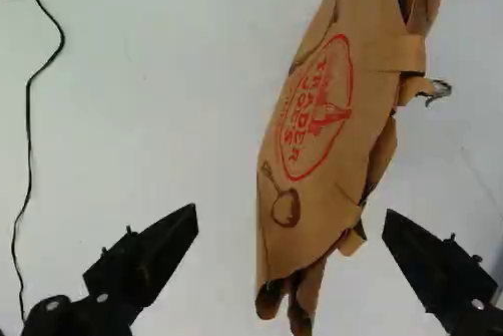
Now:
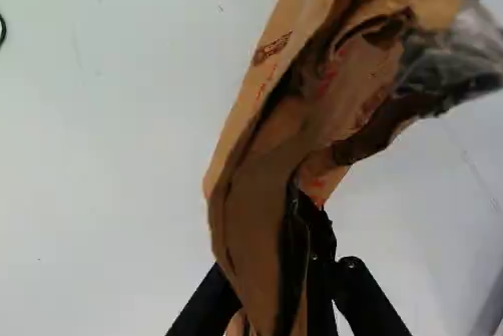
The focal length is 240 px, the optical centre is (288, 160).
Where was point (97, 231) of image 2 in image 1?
[135, 213]
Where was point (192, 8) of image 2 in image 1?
[228, 23]
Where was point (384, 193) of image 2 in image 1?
[389, 184]
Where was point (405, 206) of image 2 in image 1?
[408, 196]
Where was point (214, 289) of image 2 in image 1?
on the gripper
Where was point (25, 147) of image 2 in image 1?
[76, 139]
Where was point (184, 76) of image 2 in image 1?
[219, 80]
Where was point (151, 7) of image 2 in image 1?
[193, 21]
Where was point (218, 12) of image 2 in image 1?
[250, 26]
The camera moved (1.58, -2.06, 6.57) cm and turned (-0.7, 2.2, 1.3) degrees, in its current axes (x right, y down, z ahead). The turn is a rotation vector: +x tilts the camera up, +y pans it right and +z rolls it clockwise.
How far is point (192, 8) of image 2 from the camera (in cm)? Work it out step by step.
Same point in image 1: (228, 23)
Lens distortion: small
Corrected for the turn = (228, 23) rotated by (0.7, -2.2, -1.3) degrees = (214, 19)
Shift in x = 214 - 192 = 22 px
Pixels from centre = 214 - 288 = -74 px
Depth = (focal length · move right - pixels from centre · move ahead) / shift = (240 · 1.58 - (-74) · 6.57) / 22 = (379.2 - (-486.18)) / 22 = 865.38 / 22 = 39.3 cm
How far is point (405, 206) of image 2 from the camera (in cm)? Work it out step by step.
Same point in image 1: (408, 196)
Lens distortion: small
Corrected for the turn = (408, 196) rotated by (0.7, -2.2, -1.3) degrees = (397, 190)
Shift in y = 190 - 206 = -16 px
Pixels from centre = 190 - 160 = 30 px
Depth = (focal length · move down - pixels from centre · move ahead) / shift = (240 · (-2.06) - 30 · 6.57) / (-16) = (-494.4 - 197.1) / (-16) = -691.5 / (-16) = 43.2 cm
